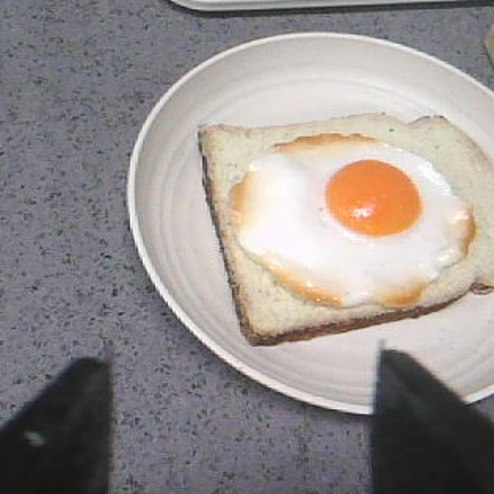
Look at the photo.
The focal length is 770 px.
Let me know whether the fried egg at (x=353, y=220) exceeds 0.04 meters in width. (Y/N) Y.
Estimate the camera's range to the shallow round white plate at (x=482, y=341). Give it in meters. 0.326 meters.
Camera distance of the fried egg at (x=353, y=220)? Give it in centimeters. 32.6 centimeters.
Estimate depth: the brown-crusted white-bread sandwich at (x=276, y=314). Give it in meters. 0.307 meters.
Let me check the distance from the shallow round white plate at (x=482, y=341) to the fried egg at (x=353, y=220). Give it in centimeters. 7.4 centimeters.
